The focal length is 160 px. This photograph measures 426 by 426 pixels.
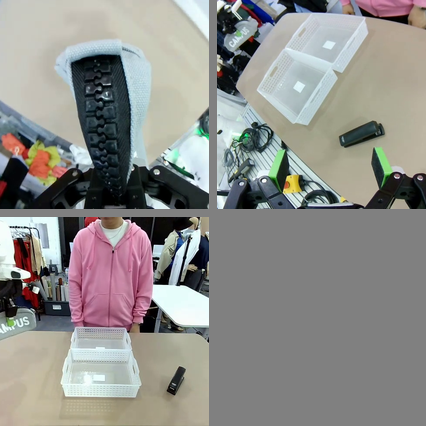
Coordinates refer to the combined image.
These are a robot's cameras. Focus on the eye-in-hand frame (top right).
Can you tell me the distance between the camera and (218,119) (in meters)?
0.788

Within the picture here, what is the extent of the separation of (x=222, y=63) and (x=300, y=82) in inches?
62.74

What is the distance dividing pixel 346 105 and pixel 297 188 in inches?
15.00

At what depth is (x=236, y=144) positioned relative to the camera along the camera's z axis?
34.00 inches

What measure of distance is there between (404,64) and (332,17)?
0.349 m

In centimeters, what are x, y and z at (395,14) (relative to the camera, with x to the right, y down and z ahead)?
(33.0, -41.2, 58.3)

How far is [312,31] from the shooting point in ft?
2.220

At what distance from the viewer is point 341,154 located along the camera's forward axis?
0.434 metres

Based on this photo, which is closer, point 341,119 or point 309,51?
point 341,119

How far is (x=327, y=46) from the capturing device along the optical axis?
61.4 cm

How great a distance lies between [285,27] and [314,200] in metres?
0.924

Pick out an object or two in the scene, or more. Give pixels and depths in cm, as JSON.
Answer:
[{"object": "yellow box", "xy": [291, 184], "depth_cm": 57.2}, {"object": "pouch", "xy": [240, 36], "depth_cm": 64.9}, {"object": "stapler", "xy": [361, 134], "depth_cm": 37.8}]

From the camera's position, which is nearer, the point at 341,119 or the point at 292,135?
the point at 341,119

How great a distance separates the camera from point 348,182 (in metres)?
0.396

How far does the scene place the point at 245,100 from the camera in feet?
7.965

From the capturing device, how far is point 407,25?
0.461 m

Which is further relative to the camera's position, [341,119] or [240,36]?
[240,36]

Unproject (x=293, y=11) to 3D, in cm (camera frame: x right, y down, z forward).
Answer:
(-43.0, -140.7, 209.4)
